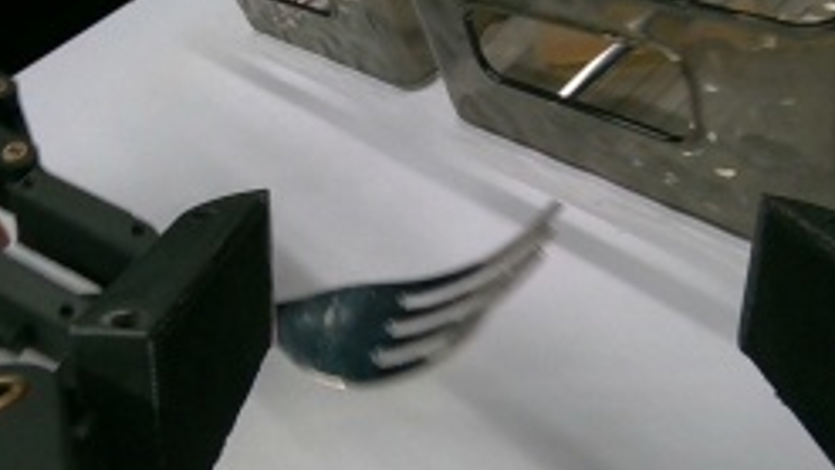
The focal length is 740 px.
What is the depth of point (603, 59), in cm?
27.6
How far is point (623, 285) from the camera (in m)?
0.209
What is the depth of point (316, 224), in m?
0.275
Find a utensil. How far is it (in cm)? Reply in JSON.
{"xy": [363, 333], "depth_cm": 22.9}
